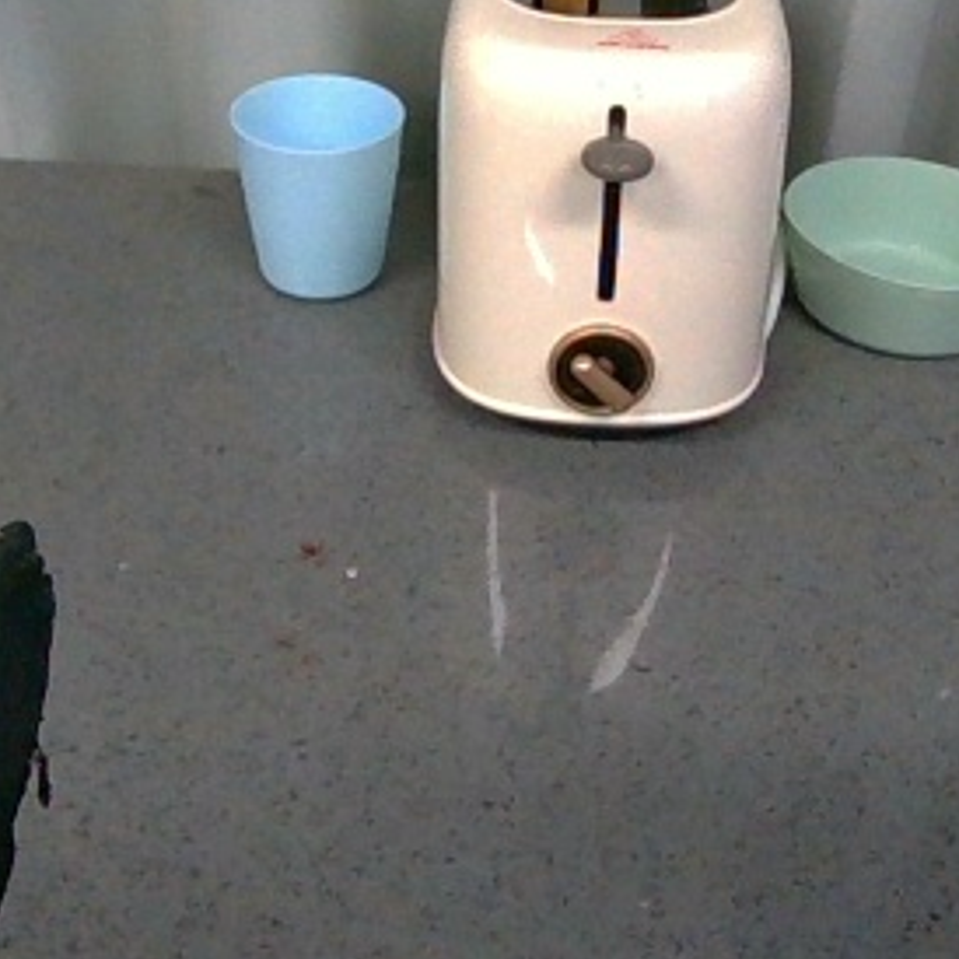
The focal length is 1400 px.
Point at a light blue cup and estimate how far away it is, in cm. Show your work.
Pixel: (323, 208)
Opposite edges: (318, 75), (318, 295)
Apparent span = 295 - 75 = 220 px
Physical span ≈ 10.6 cm
Distance = focal length × physical span / apparent span = 1400 × 10.6 / 220 = 67.5 cm
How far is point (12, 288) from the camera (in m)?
0.648
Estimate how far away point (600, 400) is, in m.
0.534
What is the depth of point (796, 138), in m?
0.732
